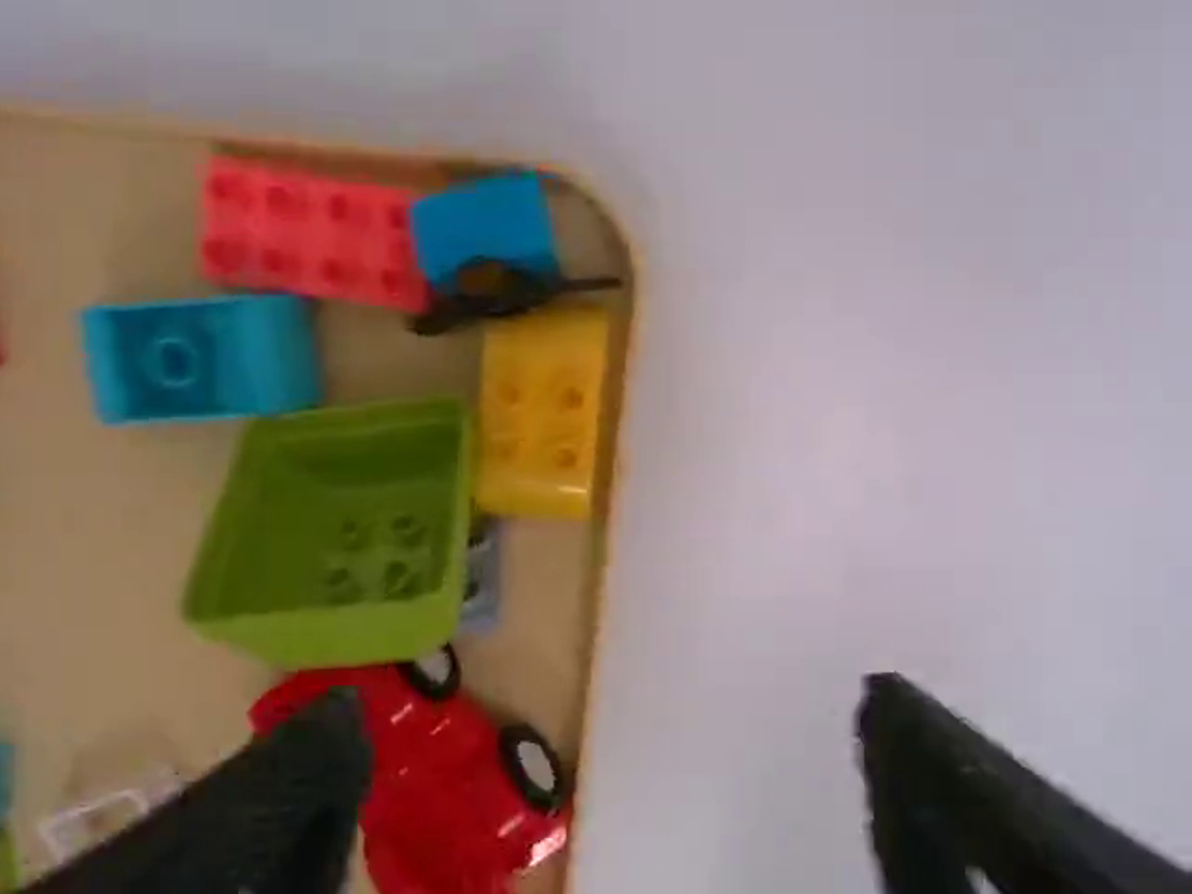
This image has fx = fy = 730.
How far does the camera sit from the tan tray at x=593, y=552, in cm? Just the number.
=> 21.8
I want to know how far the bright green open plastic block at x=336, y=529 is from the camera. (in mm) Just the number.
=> 190
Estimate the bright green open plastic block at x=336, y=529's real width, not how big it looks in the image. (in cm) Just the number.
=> 6.4
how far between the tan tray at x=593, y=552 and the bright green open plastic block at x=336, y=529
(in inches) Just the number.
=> 2.9
